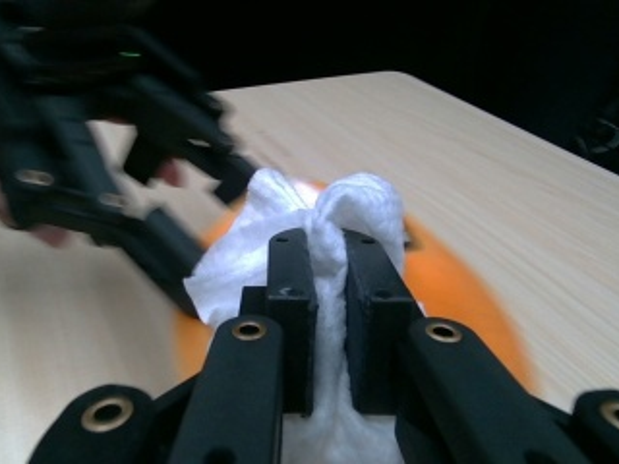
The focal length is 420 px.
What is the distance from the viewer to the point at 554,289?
1.014 ft

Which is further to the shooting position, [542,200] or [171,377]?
[542,200]

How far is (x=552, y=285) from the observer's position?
1.025 feet

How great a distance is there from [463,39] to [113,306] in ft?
4.853

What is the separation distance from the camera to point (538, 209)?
0.394 m

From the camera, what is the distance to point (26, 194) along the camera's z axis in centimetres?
9.1

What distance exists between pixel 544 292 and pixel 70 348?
1.000 feet

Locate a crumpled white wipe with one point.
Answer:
(353, 205)

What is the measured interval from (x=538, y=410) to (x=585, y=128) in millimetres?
1852

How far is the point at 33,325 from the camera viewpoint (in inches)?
8.68

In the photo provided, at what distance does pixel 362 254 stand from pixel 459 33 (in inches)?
58.96

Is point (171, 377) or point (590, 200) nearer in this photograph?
point (171, 377)

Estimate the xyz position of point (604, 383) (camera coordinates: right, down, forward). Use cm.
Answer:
(16.7, 8.6, 25.0)

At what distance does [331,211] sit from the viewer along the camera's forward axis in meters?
0.096

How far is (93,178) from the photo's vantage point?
107 millimetres

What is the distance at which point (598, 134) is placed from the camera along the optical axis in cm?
167.8

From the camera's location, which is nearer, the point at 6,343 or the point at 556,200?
the point at 6,343

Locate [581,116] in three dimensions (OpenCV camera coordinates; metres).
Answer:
(0.932, -0.396, 1.511)
